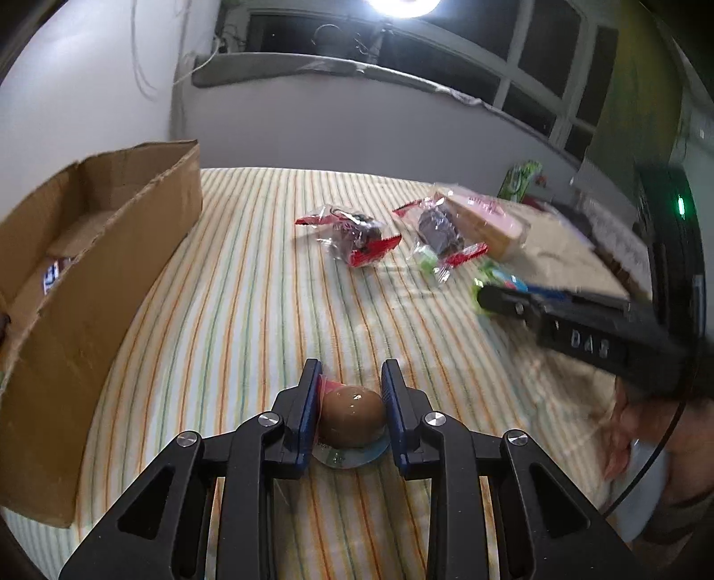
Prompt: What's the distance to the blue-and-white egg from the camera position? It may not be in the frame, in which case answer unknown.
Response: unknown

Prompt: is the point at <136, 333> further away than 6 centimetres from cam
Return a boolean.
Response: True

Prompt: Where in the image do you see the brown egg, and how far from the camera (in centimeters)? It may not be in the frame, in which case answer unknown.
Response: <352, 415>, 9.4 centimetres

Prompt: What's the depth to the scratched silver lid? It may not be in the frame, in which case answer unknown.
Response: unknown

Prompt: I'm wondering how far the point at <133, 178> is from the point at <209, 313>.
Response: Around 17.0 centimetres.

